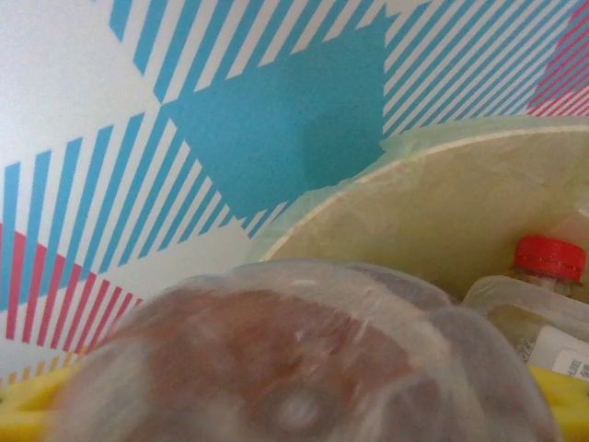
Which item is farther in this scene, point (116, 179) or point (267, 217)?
point (267, 217)

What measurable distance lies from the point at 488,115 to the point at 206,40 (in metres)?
0.15

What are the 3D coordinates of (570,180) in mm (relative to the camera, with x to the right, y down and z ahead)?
(122, -18, 155)

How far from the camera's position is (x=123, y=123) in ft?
0.43

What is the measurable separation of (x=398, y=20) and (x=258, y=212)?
0.11 meters

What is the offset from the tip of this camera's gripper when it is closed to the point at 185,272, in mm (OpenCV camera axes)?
(-67, -3, 138)

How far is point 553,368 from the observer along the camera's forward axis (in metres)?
0.11

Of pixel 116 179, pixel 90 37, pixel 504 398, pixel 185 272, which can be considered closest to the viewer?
pixel 504 398

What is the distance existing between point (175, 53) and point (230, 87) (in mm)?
23

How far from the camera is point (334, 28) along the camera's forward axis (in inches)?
4.92

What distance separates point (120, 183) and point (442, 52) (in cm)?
14.6

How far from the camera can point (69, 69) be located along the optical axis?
110mm

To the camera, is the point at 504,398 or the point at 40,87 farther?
the point at 40,87

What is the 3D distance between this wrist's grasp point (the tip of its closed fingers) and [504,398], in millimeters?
48

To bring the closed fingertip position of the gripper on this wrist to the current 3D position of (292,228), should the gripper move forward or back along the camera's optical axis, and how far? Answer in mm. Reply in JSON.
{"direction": "forward", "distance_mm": 48}

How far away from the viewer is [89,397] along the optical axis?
2.50 inches

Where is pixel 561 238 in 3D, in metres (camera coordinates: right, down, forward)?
(0.140, 0.008, 0.183)

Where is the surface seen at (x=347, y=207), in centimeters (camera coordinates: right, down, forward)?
(2.4, -0.6, 14.8)

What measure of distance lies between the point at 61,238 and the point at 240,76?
11.7 centimetres

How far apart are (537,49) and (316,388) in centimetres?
18.1

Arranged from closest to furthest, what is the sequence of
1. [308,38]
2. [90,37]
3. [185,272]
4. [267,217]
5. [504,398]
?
[504,398] < [90,37] < [308,38] < [267,217] < [185,272]

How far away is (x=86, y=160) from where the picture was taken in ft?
0.46

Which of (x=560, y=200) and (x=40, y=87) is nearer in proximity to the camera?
(x=40, y=87)

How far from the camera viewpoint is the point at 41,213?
154 mm

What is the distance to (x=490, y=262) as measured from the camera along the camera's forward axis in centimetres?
20.4

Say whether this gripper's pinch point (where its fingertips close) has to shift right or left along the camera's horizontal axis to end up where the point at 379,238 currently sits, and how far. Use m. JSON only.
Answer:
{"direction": "right", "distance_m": 0.042}

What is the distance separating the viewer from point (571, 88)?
0.20 meters
